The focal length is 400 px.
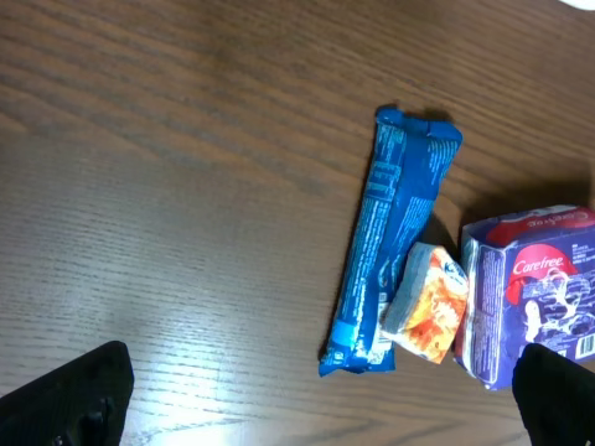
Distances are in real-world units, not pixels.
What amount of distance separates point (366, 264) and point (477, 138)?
132mm

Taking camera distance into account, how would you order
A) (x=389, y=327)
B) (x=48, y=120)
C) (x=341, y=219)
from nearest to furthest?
1. (x=48, y=120)
2. (x=389, y=327)
3. (x=341, y=219)

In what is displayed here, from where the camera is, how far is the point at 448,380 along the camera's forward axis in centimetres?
34.9

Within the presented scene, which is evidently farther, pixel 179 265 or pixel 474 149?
pixel 474 149

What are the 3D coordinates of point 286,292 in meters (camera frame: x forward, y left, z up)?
(0.295, 0.007, -0.051)

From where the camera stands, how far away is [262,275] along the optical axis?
288 millimetres

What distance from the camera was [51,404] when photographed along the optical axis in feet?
0.246

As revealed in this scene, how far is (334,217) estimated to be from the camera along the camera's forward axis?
0.949 ft

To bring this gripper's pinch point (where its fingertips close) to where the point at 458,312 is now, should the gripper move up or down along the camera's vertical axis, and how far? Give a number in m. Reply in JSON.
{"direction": "down", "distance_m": 0.030}

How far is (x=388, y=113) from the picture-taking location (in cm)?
27.5

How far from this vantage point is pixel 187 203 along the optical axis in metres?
0.265

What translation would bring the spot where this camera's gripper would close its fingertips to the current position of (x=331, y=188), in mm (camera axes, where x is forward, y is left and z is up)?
(189, -20, 58)

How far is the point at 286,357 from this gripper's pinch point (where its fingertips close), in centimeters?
22.3

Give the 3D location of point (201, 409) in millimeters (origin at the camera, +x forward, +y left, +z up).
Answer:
(301, 71, -138)

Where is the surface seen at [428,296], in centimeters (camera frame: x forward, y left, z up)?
(26.9, -8.9, -5.0)

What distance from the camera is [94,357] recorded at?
89mm

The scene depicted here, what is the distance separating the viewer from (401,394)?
1.117 feet

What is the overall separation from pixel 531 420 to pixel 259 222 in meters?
0.213

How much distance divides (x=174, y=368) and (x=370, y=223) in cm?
17.2

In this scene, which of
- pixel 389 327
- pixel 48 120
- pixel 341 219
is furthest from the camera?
pixel 341 219

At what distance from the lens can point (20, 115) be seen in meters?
0.234

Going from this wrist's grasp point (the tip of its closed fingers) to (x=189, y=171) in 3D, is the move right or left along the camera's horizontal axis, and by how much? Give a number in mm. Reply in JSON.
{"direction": "left", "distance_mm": 73}

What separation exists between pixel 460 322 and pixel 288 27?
0.247 metres

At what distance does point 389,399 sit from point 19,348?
27.6 centimetres

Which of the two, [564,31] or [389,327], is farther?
[564,31]

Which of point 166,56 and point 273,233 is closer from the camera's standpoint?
point 166,56

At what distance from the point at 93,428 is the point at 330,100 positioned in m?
0.231
